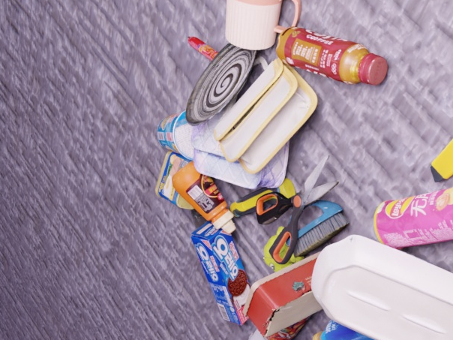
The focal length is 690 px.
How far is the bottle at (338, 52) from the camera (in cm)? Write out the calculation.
Endpoints: (277, 43), (387, 72)
Real size ~ 16.0 cm
Size in the image = sqrt((387 - 277)**2 + (72 - 43)**2) = 114 px
Depth = focal length * real size / size in the image = 690 * 16.0 / 114 = 96.8 cm
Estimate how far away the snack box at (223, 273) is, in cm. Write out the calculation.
Endpoints: (206, 222), (244, 322)
Real size ~ 20.8 cm
Size in the image = sqrt((244 - 206)**2 + (322 - 222)**2) = 107 px
Depth = focal length * real size / size in the image = 690 * 20.8 / 107 = 134.1 cm
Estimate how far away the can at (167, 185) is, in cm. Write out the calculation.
Endpoints: (171, 151), (178, 207)
Real size ~ 11.0 cm
Size in the image = sqrt((178 - 171)**2 + (207 - 151)**2) = 56 px
Depth = focal length * real size / size in the image = 690 * 11.0 / 56 = 135.5 cm
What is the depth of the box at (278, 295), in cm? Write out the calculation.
Endpoints: (318, 253), (262, 335)
Real size ~ 16.1 cm
Size in the image = sqrt((318 - 262)**2 + (335 - 253)**2) = 99 px
Depth = focal length * real size / size in the image = 690 * 16.1 / 99 = 112.2 cm
